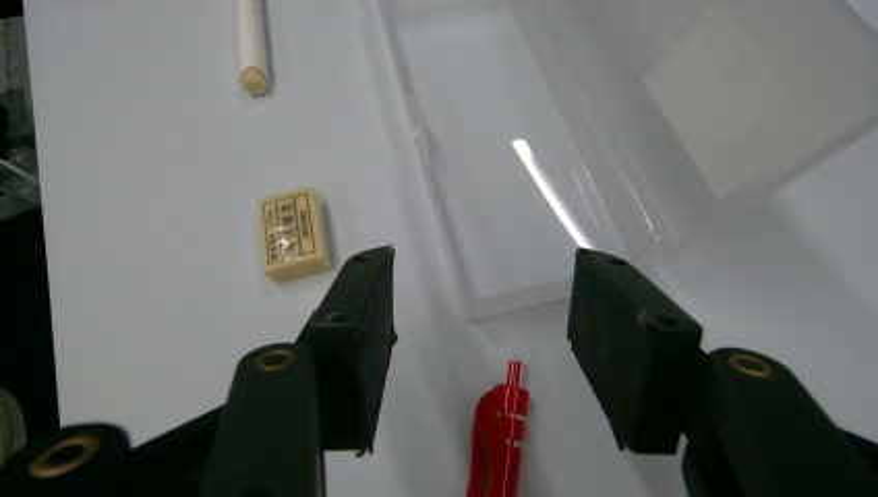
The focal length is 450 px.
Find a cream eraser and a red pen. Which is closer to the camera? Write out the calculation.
Cream eraser: pixel (290, 220), depth ≈ 17.0 cm
Red pen: pixel (502, 408), depth ≈ 14.2 cm
Comparison: 14.2 < 17.0
Closer: red pen
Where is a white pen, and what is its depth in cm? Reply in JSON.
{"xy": [257, 69], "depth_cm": 21.2}
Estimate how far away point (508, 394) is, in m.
0.143
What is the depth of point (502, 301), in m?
0.165
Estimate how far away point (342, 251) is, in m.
0.177
